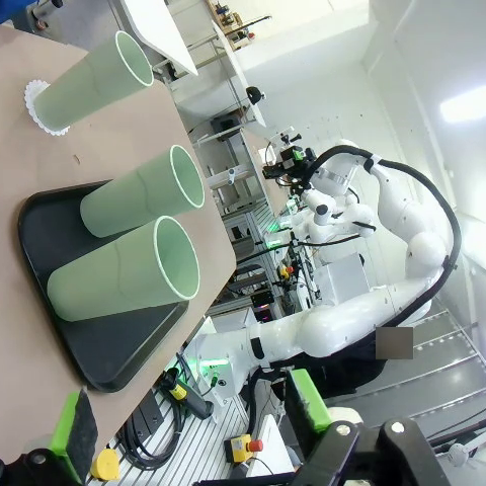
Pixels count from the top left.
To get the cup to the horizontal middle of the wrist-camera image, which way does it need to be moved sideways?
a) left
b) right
b
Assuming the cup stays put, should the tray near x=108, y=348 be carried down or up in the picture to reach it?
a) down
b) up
b
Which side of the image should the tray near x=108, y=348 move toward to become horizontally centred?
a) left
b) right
b
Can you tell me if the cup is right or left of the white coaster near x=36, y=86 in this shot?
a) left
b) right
b
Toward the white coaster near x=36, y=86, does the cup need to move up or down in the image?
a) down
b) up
b
